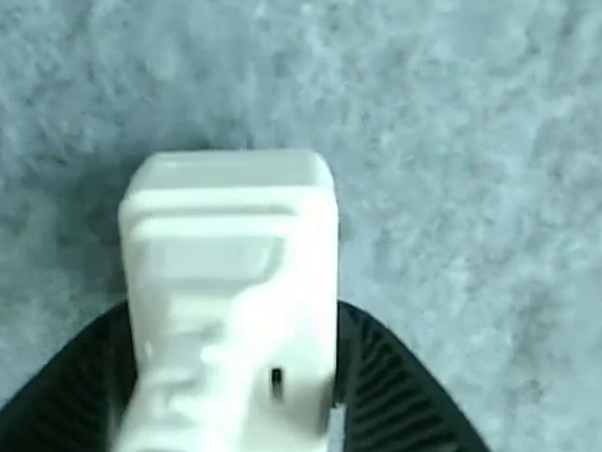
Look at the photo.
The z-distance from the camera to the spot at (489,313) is 5.6 inches.
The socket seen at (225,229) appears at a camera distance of 3.8 inches.
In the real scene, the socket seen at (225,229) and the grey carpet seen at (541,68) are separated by 2.7 inches, point to point.
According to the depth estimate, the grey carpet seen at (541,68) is 4.8 inches from the camera.
